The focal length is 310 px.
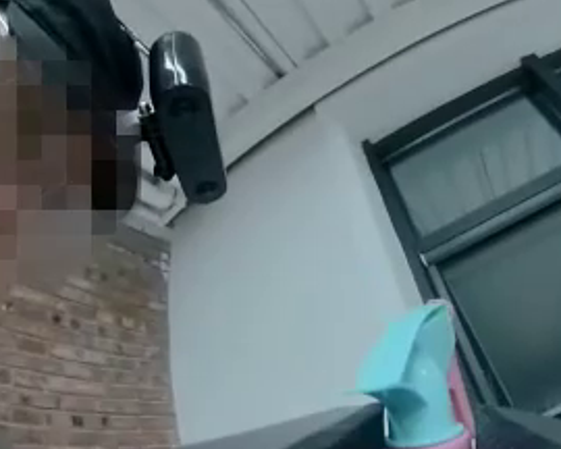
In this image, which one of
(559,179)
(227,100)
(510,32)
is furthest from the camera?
(227,100)

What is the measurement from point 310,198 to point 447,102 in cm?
88.9

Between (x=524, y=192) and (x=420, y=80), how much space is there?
2.502ft

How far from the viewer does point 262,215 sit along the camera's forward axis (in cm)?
143.5

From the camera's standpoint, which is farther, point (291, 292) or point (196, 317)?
point (196, 317)

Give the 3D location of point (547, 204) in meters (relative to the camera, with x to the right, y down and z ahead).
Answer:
(0.969, -0.103, 0.880)

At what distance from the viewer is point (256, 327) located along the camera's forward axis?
3.914ft

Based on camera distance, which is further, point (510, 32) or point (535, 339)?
point (510, 32)

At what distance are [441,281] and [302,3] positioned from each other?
1347mm

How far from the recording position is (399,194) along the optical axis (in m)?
1.45

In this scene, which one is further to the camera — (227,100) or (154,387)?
(227,100)

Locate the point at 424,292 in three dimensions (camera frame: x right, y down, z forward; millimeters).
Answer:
(496, 242, 1015)

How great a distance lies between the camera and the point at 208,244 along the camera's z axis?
162.4 centimetres

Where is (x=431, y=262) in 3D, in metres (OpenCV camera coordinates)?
(0.561, 0.145, 1.096)

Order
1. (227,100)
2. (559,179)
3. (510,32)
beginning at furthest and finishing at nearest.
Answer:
1. (227,100)
2. (510,32)
3. (559,179)

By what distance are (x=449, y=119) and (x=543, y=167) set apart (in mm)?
563

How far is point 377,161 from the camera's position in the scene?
152.0cm

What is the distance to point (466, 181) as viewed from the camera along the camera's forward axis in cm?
124.8

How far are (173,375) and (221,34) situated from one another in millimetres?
1499

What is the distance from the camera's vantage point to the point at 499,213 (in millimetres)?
973

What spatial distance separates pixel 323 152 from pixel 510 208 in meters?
0.81

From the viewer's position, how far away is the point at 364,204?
3.542ft

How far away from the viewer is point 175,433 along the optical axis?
1.27 m
